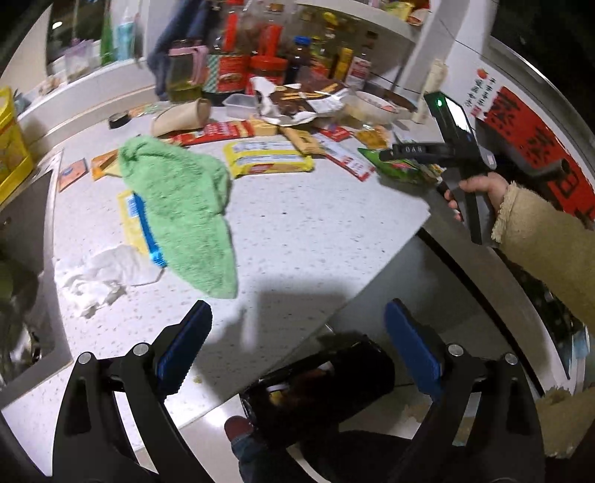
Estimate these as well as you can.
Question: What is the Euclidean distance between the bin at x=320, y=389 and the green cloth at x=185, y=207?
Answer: 0.528 m

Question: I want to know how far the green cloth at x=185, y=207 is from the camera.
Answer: Roughly 0.206 m from the viewpoint.

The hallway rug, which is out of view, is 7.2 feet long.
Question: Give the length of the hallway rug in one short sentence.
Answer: The hallway rug is 7.2 feet long.

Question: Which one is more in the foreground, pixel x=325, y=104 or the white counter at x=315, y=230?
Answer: The closer one is the white counter at x=315, y=230.

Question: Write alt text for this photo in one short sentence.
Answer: A cluttered kitchen counter with a cloth, food packets and jars, seen from above a gripper's two jaws.

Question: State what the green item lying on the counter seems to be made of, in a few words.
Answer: Soft, fluffy fabric

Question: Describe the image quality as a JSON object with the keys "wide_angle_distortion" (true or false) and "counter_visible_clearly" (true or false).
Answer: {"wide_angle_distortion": true, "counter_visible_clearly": true}

